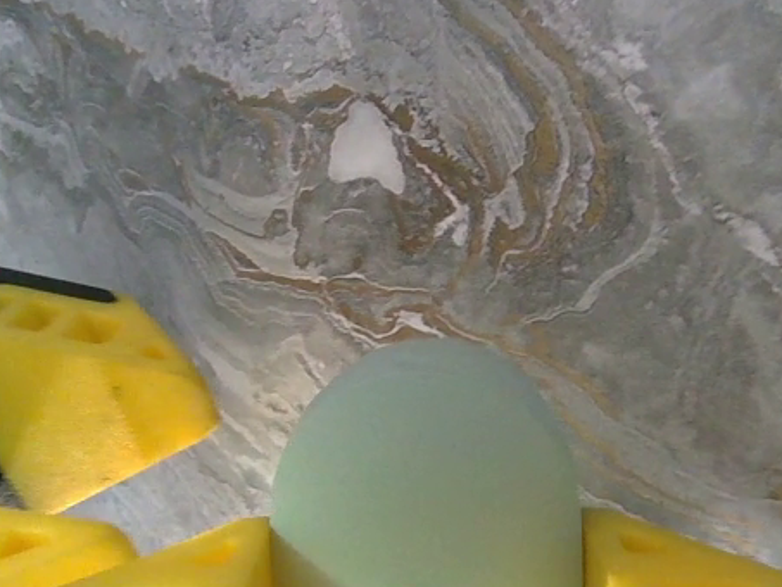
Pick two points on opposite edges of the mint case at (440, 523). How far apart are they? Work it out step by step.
Actual span ≈ 3.9 cm
Opposite edges: (271, 523), (580, 523)
Span in pixels = 580 - 271 = 309 px
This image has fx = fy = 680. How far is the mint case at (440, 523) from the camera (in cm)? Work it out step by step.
Depth = focal length × actual span / span in pixels = 680 × 3.9 / 309 = 8.6 cm
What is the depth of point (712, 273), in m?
0.10
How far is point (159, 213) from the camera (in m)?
0.19
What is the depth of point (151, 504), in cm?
22.6
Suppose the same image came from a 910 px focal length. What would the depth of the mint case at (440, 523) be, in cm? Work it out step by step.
Depth = focal length × actual span / span in pixels = 910 × 3.9 / 309 = 11.5 cm
